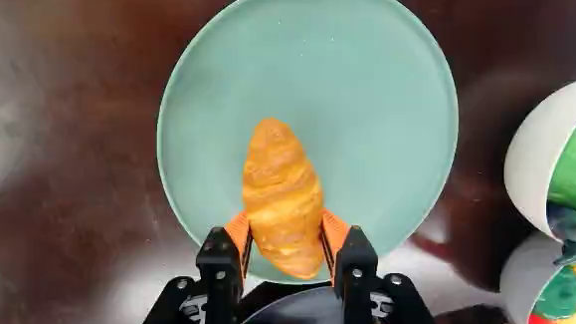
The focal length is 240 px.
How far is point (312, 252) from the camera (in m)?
0.179
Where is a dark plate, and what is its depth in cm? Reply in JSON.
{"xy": [303, 315], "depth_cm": 28.3}
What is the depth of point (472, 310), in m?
0.333
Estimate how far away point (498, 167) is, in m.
0.253
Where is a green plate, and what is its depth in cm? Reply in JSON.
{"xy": [378, 86], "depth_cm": 19.7}
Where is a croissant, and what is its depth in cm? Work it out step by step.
Position in the image: (277, 180)
Edges: (243, 198), (322, 198)
Size in the image = 322 − 243 = 79 px
Real size ≈ 5.8 cm
Depth = focal length × real size ÷ size in the image = 240 × 5.8 ÷ 79 = 17.6 cm
